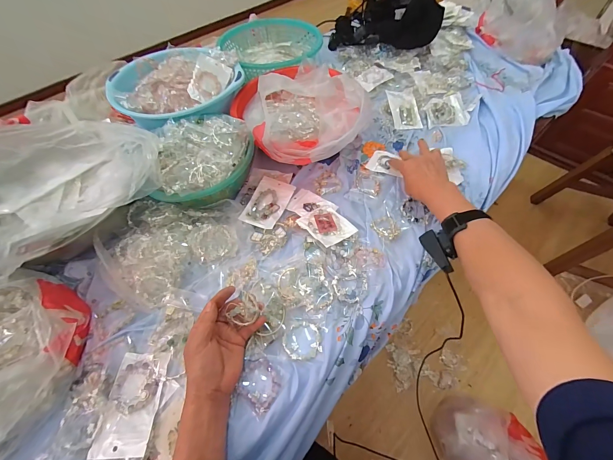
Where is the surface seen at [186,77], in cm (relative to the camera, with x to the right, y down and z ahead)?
(-28.6, -36.3, 64.4)

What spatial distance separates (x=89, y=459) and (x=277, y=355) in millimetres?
261

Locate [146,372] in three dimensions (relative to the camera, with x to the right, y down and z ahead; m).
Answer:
(-0.237, 0.211, 0.401)

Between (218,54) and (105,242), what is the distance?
532mm

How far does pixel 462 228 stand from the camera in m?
0.394

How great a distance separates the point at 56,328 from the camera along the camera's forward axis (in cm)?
36.4

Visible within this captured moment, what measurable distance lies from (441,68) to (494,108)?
23.5cm

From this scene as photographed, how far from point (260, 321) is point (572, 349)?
1.110 ft

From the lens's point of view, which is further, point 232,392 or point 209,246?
point 209,246

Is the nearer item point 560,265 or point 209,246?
point 209,246

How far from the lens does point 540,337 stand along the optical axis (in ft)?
0.825

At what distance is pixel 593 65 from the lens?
1.232 m

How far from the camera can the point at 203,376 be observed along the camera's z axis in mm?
344

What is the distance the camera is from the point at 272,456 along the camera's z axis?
1.196ft

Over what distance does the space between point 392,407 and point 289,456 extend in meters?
0.708

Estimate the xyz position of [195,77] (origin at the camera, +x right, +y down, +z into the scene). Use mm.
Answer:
(-260, -355, 633)

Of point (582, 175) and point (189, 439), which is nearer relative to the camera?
point (189, 439)

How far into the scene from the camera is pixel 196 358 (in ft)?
1.144

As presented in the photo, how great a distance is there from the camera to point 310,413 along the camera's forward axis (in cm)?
39.1

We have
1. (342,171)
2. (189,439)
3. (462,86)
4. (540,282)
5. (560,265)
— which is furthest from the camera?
(560,265)

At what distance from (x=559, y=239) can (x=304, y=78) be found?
1494 millimetres

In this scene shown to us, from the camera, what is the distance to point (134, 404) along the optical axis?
0.376 metres

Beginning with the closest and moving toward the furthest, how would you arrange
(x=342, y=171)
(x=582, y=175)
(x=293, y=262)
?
1. (x=293, y=262)
2. (x=342, y=171)
3. (x=582, y=175)
